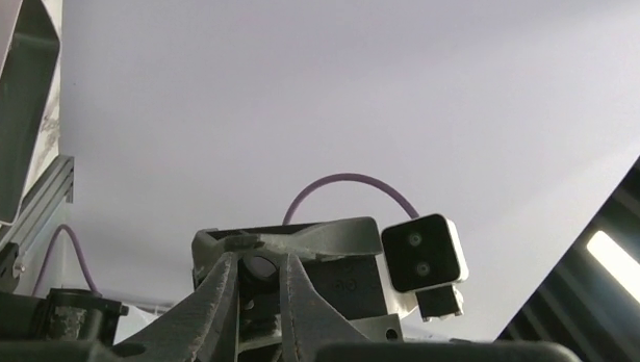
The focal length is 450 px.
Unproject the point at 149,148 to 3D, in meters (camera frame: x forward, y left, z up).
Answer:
(0.715, 0.278, 0.053)

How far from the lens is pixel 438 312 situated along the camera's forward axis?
27.4 cm

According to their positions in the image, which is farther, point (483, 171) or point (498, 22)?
point (483, 171)

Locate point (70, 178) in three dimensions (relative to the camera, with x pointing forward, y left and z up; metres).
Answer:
(0.713, 0.414, 0.005)

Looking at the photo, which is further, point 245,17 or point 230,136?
point 230,136

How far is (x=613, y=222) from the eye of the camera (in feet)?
6.554

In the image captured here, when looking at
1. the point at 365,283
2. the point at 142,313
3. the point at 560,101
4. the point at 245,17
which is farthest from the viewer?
the point at 560,101

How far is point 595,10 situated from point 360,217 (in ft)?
2.070

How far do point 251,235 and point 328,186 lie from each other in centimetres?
62.3

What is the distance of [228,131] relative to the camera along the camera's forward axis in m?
0.719

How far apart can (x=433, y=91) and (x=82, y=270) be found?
0.695 metres

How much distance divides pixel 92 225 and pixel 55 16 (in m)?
0.373

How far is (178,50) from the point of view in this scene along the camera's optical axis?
64.8cm

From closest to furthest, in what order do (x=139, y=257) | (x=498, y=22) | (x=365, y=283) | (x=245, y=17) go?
(x=365, y=283), (x=245, y=17), (x=498, y=22), (x=139, y=257)

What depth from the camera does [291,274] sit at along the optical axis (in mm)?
119

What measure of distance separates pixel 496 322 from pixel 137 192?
2.611 feet

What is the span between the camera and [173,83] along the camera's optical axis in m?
0.671

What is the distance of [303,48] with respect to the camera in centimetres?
67.2

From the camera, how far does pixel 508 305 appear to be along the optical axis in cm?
97.7

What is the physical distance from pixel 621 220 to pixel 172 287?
6.216 ft

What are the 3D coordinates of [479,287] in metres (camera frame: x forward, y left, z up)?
(0.941, -0.324, -0.220)

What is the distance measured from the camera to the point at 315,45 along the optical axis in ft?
2.204

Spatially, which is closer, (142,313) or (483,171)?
(142,313)
